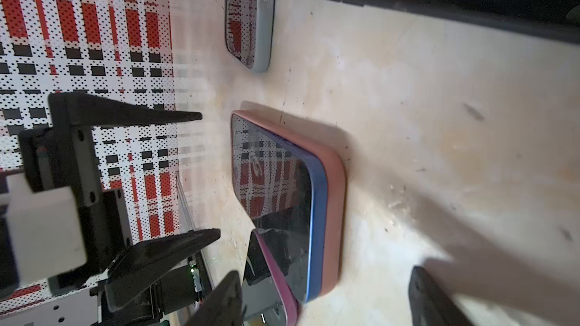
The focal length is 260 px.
Does the hand's line of travel pass the pink phone case at (324, 151) at a distance of 0.04 m or less? (Y/N) -> Y.
